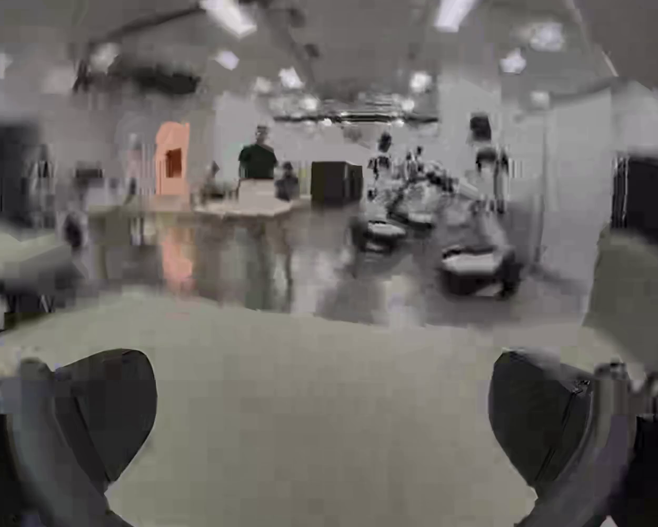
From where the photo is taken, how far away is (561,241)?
235.8cm

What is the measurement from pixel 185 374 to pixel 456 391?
710mm

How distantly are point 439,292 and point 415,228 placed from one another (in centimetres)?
241.4

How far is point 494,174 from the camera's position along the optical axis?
2060 mm

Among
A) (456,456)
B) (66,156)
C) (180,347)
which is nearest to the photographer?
(456,456)

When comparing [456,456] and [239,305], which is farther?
[239,305]

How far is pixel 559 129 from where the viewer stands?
2095 mm

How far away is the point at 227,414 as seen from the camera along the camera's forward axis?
0.620 metres

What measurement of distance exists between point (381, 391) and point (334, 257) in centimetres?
301.4

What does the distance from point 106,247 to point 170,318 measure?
1.806 meters

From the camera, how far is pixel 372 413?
621mm

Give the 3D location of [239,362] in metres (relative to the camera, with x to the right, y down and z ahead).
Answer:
(-0.257, 0.296, 0.834)

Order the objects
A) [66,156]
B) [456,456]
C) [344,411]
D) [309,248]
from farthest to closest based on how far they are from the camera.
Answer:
[66,156]
[309,248]
[344,411]
[456,456]

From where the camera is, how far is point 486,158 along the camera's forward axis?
6.516 feet

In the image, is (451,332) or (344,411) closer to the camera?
(344,411)

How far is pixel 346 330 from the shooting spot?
1018mm

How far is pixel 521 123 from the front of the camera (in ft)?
9.064

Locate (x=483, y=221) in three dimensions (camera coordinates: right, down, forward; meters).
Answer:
(1.287, -0.310, 2.260)

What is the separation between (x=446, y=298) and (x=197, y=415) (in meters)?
2.048

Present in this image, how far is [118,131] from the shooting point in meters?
5.877

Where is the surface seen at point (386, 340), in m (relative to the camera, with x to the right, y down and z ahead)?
(0.182, 0.248, 0.934)

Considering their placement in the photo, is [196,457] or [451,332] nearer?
[196,457]

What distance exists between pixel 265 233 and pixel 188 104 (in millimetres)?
6510
